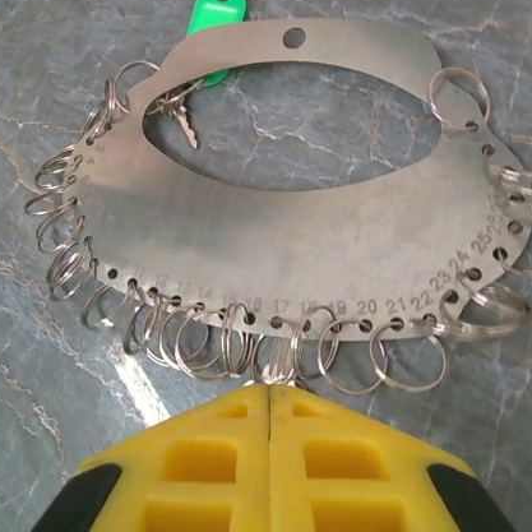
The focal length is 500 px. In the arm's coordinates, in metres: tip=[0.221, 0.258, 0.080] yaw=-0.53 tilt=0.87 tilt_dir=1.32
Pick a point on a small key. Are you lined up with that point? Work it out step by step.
Small key: at (177, 118)
Spot straight below the gripper: (342, 412)
Offset right in the picture: about -0.062 m
Offset up in the picture: about 0.114 m
Picture right, in the arm's axes = (cos(yaw), sin(yaw)) = (cos(-0.53), sin(-0.53)) = (0.863, -0.506)
Picture up, in the arm's axes = (-sin(yaw), cos(yaw)) = (0.506, 0.863)
Move = offset right * picture right + offset up * picture up = -0.062 * (0.863, -0.506) + 0.114 * (0.506, 0.863) = (0.004, 0.130) m
Goal = tip + move = (0.221, 0.258) + (0.004, 0.130) = (0.225, 0.388) m
Distance to move = sqrt(0.004^2 + 0.130^2) = 0.130 m
Lined up (within 0.02 m)? 0.130 >= 0.02, so no
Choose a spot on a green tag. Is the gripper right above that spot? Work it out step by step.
Green tag: at (212, 12)
Spot straight below the gripper: (342, 412)
Offset right in the picture: about -0.046 m
Offset up in the picture: about 0.160 m
Picture right, in the arm's axes = (cos(yaw), sin(yaw)) = (cos(-0.53), sin(-0.53)) = (0.863, -0.506)
Picture up, in the arm's axes = (-sin(yaw), cos(yaw)) = (0.506, 0.863)
Move = offset right * picture right + offset up * picture up = -0.046 * (0.863, -0.506) + 0.160 * (0.506, 0.863) = (0.041, 0.161) m
Goal = tip + move = (0.221, 0.258) + (0.041, 0.161) = (0.262, 0.419) m
Distance to move = sqrt(0.041^2 + 0.161^2) = 0.166 m
Lined up (within 0.02 m)? 0.166 >= 0.02, so no
